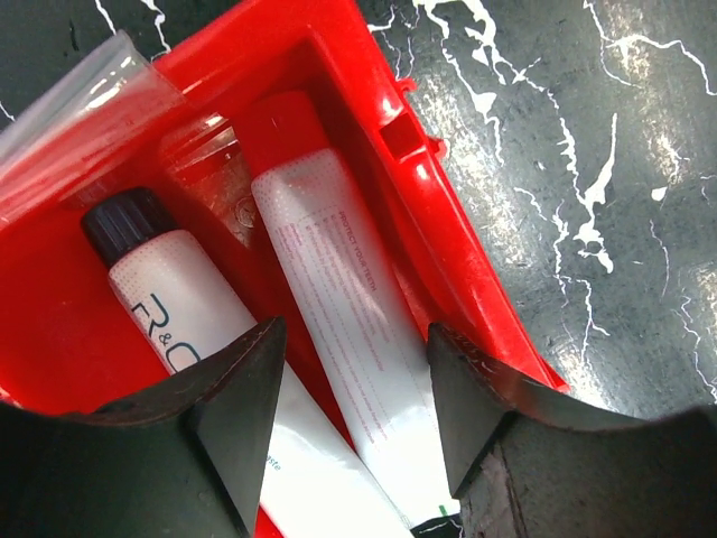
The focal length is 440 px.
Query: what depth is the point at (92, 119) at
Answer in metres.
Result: That's 0.080 metres.
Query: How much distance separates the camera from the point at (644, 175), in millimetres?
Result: About 172 millimetres.
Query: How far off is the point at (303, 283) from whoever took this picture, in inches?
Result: I'd say 5.3 inches.
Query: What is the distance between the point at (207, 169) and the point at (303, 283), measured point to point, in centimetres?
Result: Estimated: 6.1 centimetres.
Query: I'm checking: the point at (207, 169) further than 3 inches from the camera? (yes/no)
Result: Yes.
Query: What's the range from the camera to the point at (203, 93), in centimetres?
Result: Close to 8.9 centimetres.
